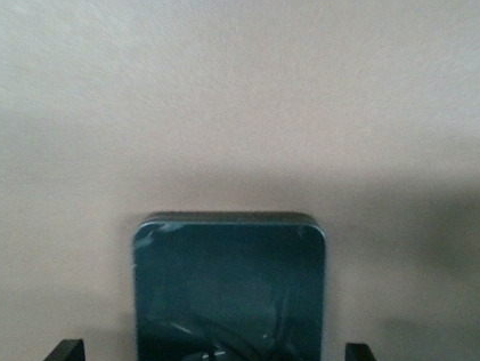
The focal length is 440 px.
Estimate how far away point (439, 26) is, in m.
0.164
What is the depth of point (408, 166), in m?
0.171
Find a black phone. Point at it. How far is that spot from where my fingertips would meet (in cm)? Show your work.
Where the fingertips would meet: pixel (218, 353), depth ≈ 16.4 cm
Black phone: pixel (228, 311), depth ≈ 16.3 cm
Forward = object depth - fingertip depth = 16.3 - 16.4 = -0.1 cm
Right of the fingertips ≈ 0.4 cm
Down from the fingertips ≈ -1.6 cm
Straight-line distance = √(forward² + right² + down²) = √((-0.1)² + 0.4² + (-1.6)²) = 1.7 cm
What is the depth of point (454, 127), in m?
0.169
